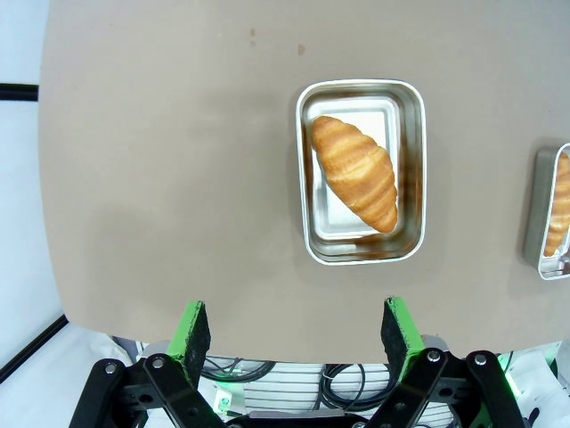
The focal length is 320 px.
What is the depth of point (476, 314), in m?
0.404
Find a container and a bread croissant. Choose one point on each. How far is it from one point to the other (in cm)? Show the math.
Container: at (385, 109), depth ~ 33.5 cm
Bread croissant: at (359, 171), depth ~ 30.9 cm
Offset in the image plane ~ 8.5 cm
Depth offset = 33.5 - 30.9 = 2.6 cm
Total distance = sqrt(offset in the image plane**2 + depth offset**2) = sqrt(8.5**2 + 2.6**2) = 8.9 cm
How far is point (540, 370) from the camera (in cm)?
52.3
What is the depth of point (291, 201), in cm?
37.1
